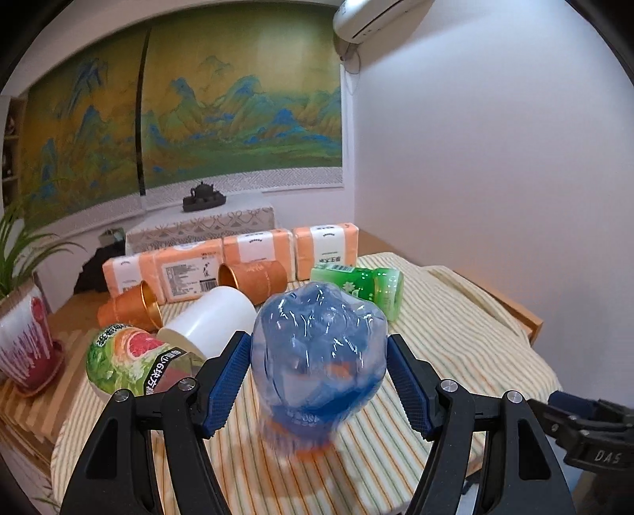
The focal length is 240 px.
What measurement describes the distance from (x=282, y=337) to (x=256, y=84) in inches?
72.95

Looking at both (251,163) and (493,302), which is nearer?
(493,302)

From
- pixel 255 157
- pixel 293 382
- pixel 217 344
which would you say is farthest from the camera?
pixel 255 157

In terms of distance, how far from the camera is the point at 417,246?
4.068 ft

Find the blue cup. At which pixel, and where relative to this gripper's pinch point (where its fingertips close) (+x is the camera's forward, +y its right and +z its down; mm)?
[319, 356], offset (-51, 1, -5)

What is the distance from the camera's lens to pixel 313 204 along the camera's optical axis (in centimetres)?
180.9

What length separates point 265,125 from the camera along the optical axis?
1.464 meters

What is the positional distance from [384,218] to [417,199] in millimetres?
359

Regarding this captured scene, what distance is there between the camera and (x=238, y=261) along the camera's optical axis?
14.59 inches

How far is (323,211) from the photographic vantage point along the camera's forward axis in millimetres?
1855

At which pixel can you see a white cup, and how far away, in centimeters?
(209, 323), 20.6 centimeters

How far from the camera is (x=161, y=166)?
4.381ft

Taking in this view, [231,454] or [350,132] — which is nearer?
[231,454]

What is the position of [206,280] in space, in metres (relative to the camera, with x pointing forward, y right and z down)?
(0.360, -0.179, 0.017)

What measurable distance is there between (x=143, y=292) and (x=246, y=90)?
1.668 m

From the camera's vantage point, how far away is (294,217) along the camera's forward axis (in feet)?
5.901

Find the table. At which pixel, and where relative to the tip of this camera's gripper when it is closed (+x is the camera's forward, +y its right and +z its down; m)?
(455, 328), offset (0.150, 0.182, 0.043)

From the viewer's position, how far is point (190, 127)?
129.9 centimetres

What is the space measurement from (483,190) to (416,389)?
3.217 feet

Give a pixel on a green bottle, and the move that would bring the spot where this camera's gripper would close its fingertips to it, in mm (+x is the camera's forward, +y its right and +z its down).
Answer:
[357,283], offset (169, 48, -19)

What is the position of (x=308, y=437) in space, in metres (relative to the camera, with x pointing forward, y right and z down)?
(0.094, -0.004, 0.078)
